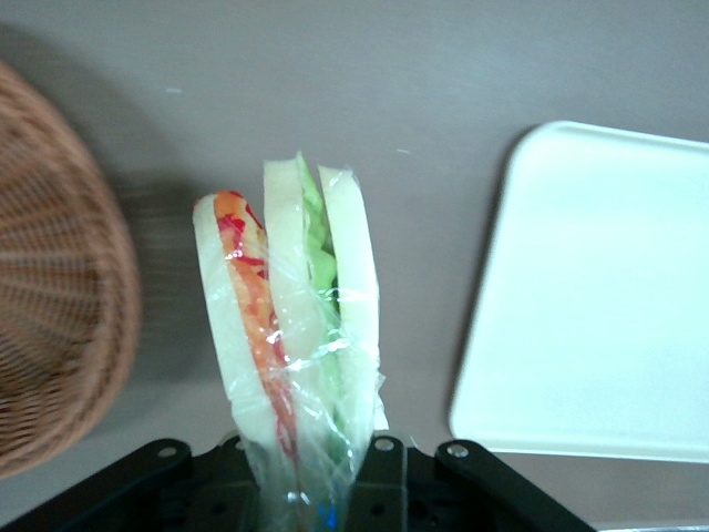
Can you measure the spot at pixel column 671, row 188 to the basket @ column 55, row 277?
around 17.1 in
How far away from the viewer does the sandwich @ column 290, row 298 sit?
around 4.2 in
Which lies at the greater depth: the spot at pixel column 191, row 514 or the basket @ column 55, row 277?
the basket @ column 55, row 277
Who is nearer to the camera, the spot at pixel column 136, row 191 or the tray @ column 597, row 298?
the spot at pixel column 136, row 191
26 in — is the spot at pixel column 55, row 417 closer than that to the camera? Return a boolean.
true
How far off is the spot at pixel column 235, row 348 from whoever took this picture?
around 4.1 in
